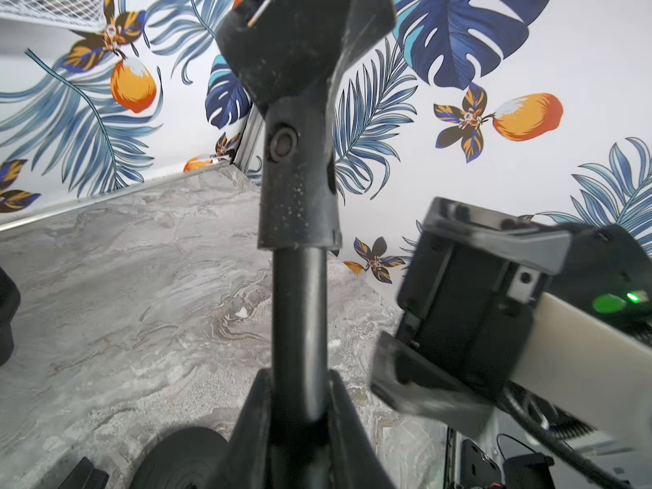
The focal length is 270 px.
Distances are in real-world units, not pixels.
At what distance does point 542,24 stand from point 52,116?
2.346 ft

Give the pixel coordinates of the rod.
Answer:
(299, 317)

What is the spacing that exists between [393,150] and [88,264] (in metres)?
0.577

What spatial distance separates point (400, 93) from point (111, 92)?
501 mm

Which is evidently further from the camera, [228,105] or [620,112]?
[228,105]

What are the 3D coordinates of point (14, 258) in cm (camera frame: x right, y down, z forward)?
(-41.1, 1.8, 32.4)

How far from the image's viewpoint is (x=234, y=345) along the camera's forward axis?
41.2cm

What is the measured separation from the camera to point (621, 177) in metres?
0.463

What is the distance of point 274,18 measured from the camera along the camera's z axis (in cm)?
7.0

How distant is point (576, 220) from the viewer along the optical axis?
20.03 inches

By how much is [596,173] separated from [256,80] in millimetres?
604

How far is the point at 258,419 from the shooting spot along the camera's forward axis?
0.063 m

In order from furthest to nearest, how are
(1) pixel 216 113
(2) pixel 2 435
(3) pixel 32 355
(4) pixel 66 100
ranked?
1. (1) pixel 216 113
2. (4) pixel 66 100
3. (3) pixel 32 355
4. (2) pixel 2 435

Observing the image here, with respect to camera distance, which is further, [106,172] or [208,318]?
[106,172]

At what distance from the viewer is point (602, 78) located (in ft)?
1.404

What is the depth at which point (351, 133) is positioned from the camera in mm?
614

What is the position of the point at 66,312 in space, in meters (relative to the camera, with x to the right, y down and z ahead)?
(-0.331, 0.081, 0.322)

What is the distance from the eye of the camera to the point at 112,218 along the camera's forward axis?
43.3 centimetres
